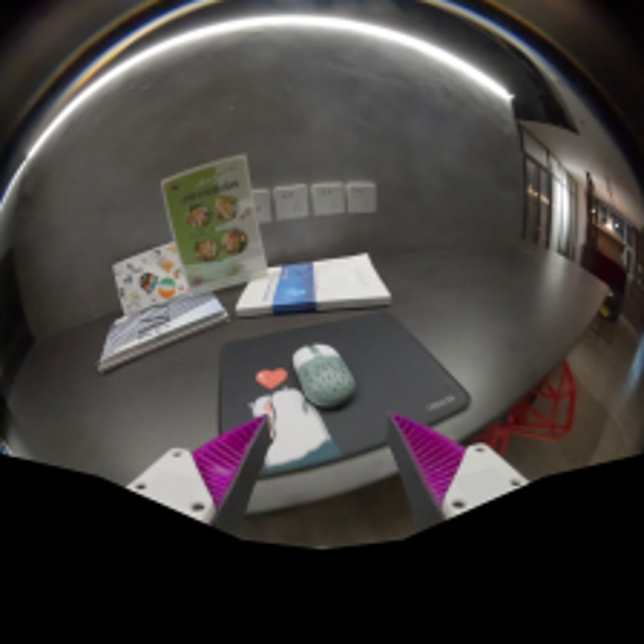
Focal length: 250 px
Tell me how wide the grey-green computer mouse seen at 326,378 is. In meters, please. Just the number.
0.051
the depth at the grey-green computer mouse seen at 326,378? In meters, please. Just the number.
0.282
